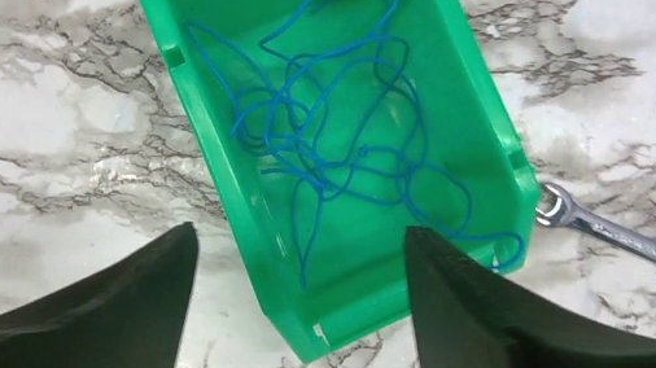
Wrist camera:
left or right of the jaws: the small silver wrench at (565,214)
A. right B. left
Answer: A
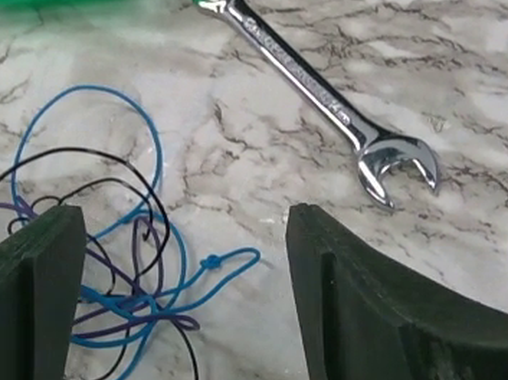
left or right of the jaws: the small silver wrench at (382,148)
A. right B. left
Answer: A
